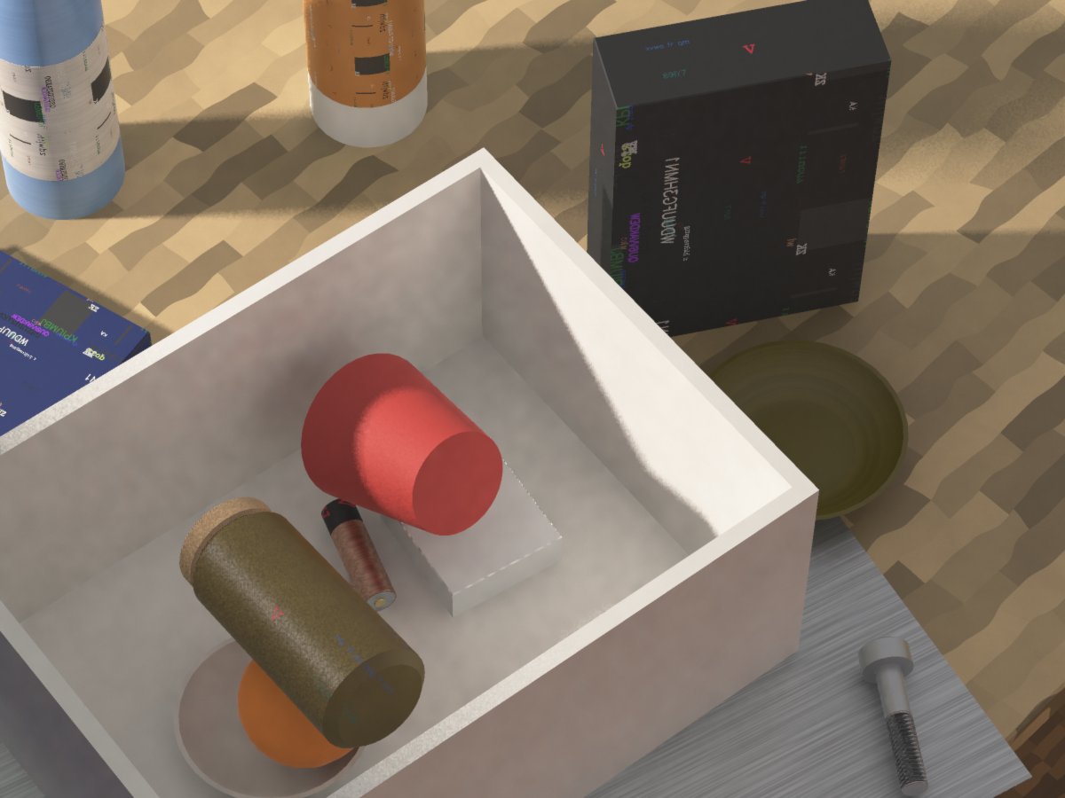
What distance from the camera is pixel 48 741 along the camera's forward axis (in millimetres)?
1906

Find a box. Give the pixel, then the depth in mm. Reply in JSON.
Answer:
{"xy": [737, 161], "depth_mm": 2048}

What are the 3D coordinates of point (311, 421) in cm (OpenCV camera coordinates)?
(-12.7, 1.3, 202.4)

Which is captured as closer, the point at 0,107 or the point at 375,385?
the point at 375,385

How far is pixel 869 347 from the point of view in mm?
2176

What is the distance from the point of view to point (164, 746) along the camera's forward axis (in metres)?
2.010

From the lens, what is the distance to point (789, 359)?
214.9 centimetres

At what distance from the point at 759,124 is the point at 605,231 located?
0.127m

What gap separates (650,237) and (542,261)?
8.5 centimetres

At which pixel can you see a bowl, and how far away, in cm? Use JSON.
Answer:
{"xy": [822, 417], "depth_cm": 214.0}

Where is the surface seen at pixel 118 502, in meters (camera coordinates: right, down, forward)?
(-0.239, 0.060, 2.034)

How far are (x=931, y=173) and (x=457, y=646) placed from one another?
0.464m

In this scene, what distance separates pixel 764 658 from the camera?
202.7cm

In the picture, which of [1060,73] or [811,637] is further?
[1060,73]

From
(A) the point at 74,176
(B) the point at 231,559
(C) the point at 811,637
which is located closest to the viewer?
(B) the point at 231,559

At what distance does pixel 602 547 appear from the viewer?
2.087 meters

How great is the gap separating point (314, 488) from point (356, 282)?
145 millimetres

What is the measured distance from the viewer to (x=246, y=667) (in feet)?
6.655

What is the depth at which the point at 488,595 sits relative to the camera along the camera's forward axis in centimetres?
206.3
